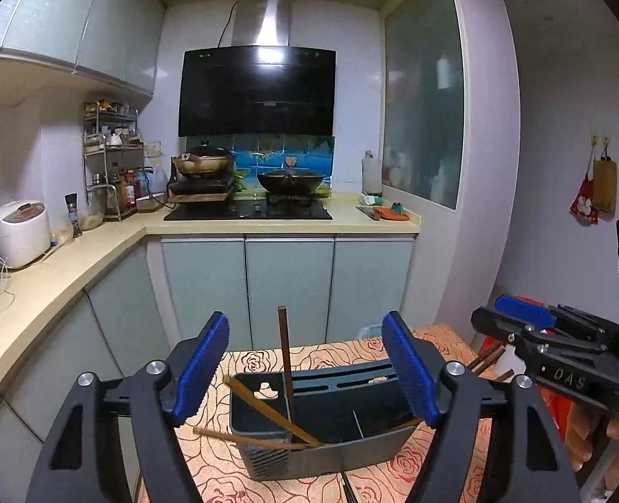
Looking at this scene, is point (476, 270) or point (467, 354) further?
point (476, 270)

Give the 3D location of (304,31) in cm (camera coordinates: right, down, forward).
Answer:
(-1.8, -130.8, 115.0)

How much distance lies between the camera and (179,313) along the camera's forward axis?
1098 millimetres

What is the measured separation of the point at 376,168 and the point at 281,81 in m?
0.729

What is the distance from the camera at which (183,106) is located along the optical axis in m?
1.129

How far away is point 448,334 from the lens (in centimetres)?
55.9

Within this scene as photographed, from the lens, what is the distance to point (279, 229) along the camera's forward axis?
3.333 ft

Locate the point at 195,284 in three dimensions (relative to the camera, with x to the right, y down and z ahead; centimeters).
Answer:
(-49.2, 14.2, 105.4)

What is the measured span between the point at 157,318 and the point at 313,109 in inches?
51.97

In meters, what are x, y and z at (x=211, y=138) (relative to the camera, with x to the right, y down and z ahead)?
(-0.559, -0.651, 1.327)

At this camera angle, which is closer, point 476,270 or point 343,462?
point 343,462

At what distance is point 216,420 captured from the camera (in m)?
0.333

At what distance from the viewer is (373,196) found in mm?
1454

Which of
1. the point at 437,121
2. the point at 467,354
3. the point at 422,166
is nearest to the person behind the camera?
the point at 467,354

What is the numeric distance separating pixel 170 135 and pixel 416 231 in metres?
1.436

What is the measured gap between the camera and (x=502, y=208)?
2.692ft

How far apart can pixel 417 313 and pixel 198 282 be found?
98.5cm

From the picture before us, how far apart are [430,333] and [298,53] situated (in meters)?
1.421

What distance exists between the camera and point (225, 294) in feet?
3.581

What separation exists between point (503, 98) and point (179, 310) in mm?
1655

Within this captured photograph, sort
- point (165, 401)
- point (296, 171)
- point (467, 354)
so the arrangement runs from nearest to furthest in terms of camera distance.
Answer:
point (165, 401)
point (467, 354)
point (296, 171)

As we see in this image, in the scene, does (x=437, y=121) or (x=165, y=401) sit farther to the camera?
(x=437, y=121)

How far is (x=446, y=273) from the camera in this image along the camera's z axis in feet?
2.967
